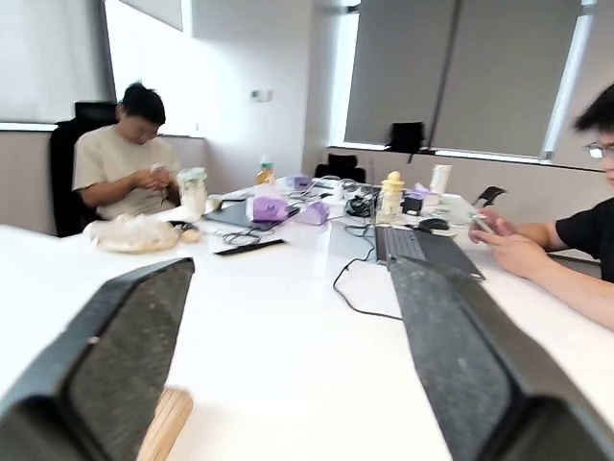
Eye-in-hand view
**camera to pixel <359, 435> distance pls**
29.2 cm

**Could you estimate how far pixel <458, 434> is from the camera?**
6.2 cm

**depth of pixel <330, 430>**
29.5 cm

